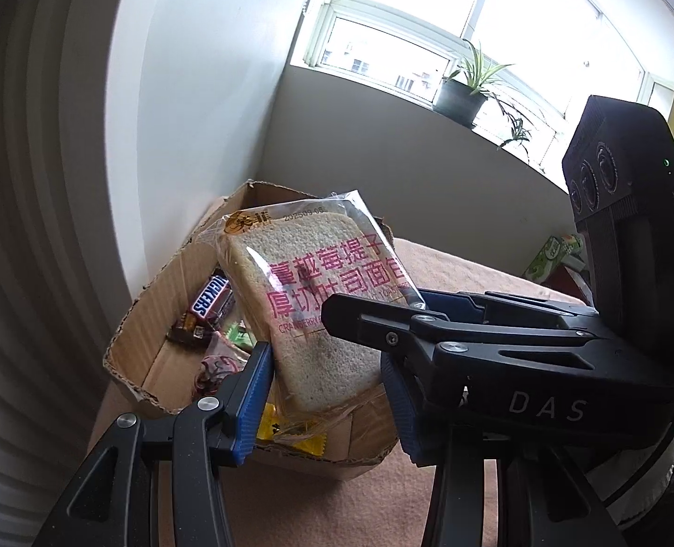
Measured from the camera, the surface at (542, 341) is 6.3 cm away.
Comparing the surface at (511, 226) with the surface at (114, 187), the nearer to the camera is the surface at (114, 187).
From the viewpoint of this photo, the surface at (543, 101) is 118.9 cm away.
Of the pair the surface at (545, 154) and the surface at (200, 69), the one farther out is the surface at (545, 154).
